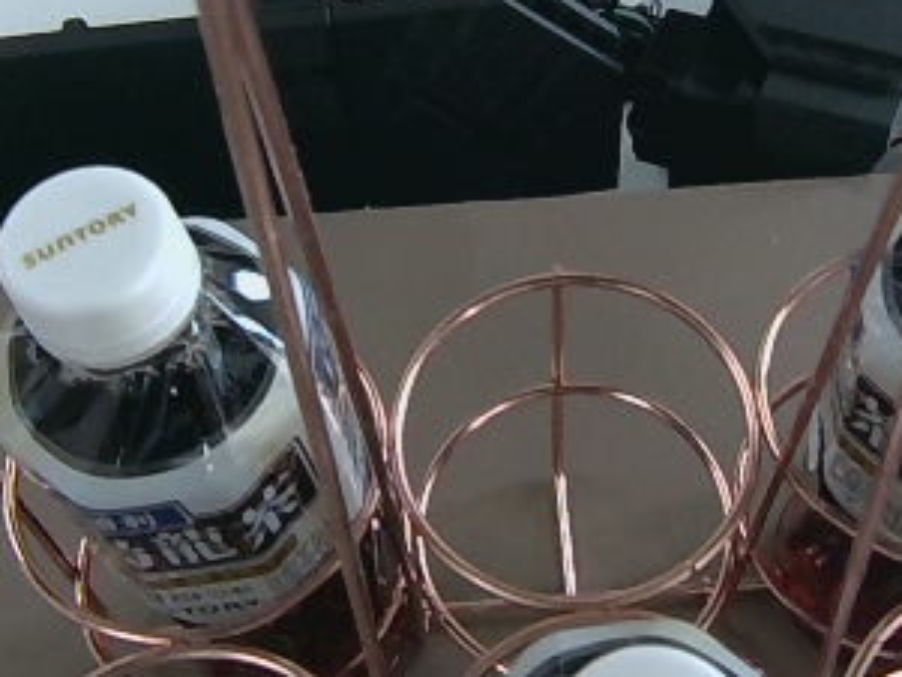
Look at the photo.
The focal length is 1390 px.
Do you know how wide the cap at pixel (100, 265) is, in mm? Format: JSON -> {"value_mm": 29}
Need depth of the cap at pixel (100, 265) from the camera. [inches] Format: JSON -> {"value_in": 8.9}
